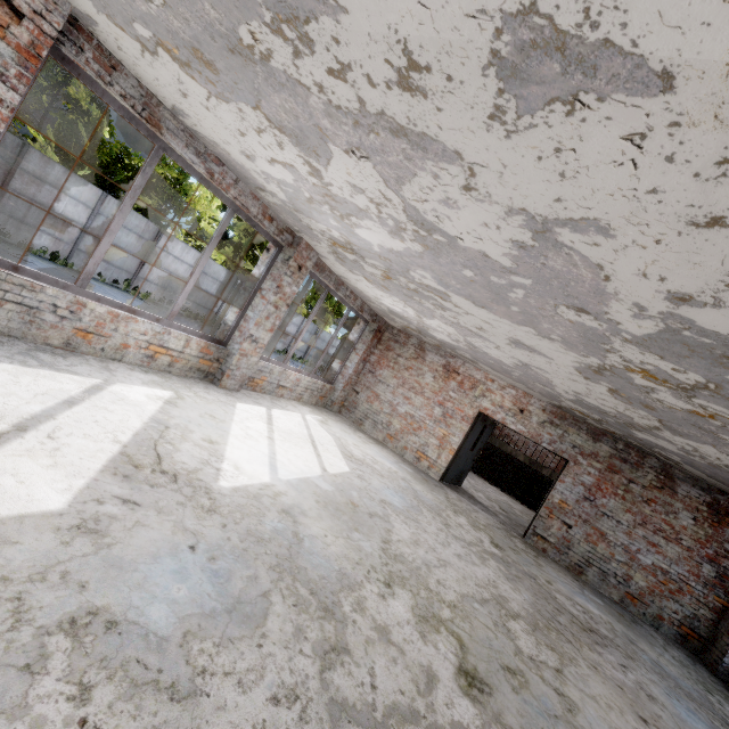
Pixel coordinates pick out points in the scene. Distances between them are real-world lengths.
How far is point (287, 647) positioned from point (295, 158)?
13.5 feet

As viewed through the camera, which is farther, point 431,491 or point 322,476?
point 431,491

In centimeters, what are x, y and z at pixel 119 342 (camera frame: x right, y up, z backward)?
(-345, 31, -512)

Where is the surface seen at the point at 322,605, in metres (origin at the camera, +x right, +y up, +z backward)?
(-0.32, -1.85, -2.79)

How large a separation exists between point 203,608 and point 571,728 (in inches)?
127

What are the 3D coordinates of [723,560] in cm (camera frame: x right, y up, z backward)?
(734, -401, -744)

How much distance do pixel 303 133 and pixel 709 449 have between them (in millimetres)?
6828

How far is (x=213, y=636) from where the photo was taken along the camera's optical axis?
2064 millimetres

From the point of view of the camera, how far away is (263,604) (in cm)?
248

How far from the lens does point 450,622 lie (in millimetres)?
3549

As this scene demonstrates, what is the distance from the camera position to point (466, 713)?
2553 mm

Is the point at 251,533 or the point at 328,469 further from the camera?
the point at 328,469

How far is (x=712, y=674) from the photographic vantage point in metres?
6.73

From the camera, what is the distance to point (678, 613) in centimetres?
753

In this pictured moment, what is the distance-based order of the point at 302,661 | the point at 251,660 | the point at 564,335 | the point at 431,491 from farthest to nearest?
the point at 431,491
the point at 564,335
the point at 302,661
the point at 251,660

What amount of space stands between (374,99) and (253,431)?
4.64 m

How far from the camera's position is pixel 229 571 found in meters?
2.60

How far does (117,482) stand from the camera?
2.84m

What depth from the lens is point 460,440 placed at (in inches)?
388

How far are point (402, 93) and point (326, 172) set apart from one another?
167cm

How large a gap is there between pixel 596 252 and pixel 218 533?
3489mm

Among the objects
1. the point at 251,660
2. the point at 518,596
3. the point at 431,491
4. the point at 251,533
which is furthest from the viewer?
the point at 431,491

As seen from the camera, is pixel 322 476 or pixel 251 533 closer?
pixel 251 533
